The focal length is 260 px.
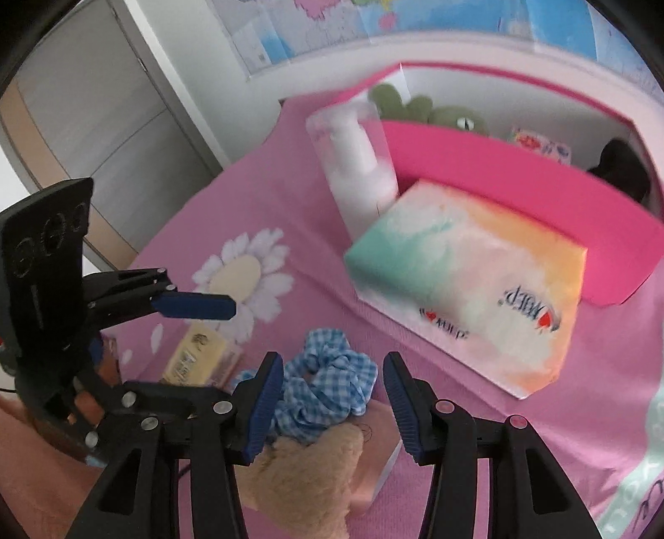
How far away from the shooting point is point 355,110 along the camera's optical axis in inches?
5.09

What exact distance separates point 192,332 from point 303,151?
12.44 inches

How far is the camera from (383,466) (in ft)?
0.32

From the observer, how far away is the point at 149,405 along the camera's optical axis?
8.1 centimetres

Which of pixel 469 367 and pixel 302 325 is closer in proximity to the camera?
pixel 469 367

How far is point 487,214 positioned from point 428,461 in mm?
126

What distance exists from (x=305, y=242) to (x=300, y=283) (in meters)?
0.04

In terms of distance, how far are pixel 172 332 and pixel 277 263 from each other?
14.0 cm

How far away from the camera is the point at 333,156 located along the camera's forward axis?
5.74 inches

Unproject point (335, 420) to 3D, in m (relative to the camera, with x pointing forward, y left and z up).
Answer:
(0.111, -0.002, -0.073)

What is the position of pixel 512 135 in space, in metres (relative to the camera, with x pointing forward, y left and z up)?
(0.195, -0.187, 0.146)

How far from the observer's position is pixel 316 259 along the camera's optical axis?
0.702ft

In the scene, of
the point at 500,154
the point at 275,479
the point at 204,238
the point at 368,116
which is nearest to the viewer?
the point at 275,479

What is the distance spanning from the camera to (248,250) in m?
0.27

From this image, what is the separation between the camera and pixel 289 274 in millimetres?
223

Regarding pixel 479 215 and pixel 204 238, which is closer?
pixel 479 215

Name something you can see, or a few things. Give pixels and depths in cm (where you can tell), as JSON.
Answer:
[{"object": "door", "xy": [79, 102]}, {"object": "green plush", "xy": [453, 116], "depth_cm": 19.0}]

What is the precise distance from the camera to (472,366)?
4.68 inches
